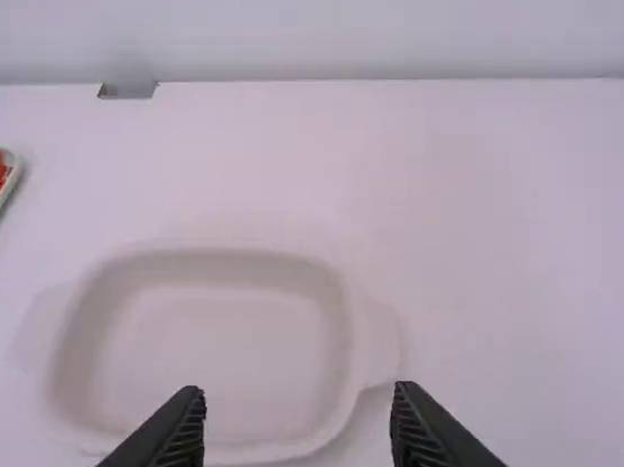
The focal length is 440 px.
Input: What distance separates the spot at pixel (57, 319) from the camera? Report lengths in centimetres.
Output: 27.1
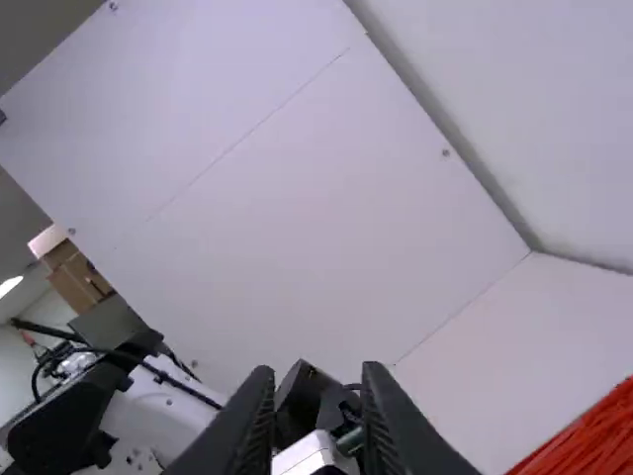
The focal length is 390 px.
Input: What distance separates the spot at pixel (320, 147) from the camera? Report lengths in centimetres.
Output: 83.3
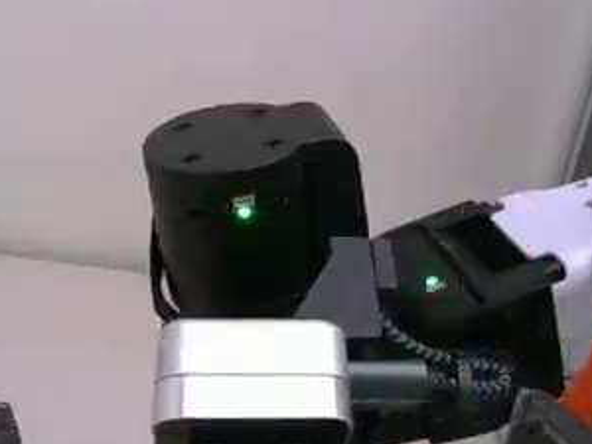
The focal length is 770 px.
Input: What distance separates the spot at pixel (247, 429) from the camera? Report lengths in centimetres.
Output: 16.2
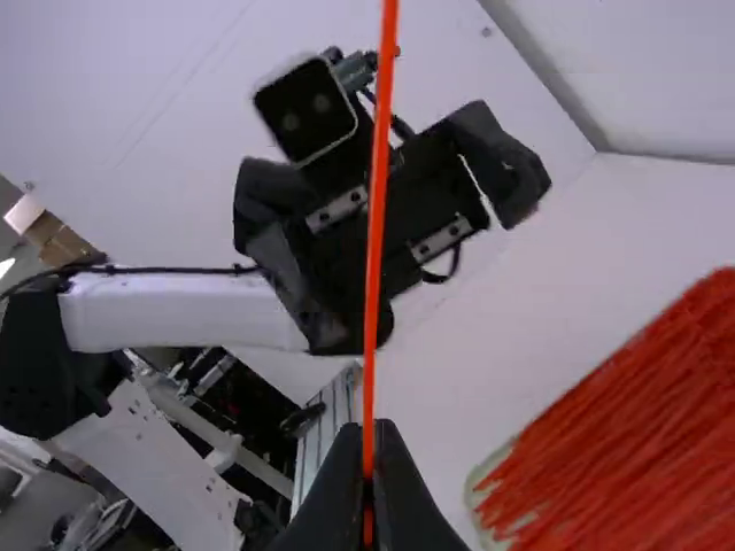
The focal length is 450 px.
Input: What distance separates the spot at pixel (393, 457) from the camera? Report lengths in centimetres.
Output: 7.4
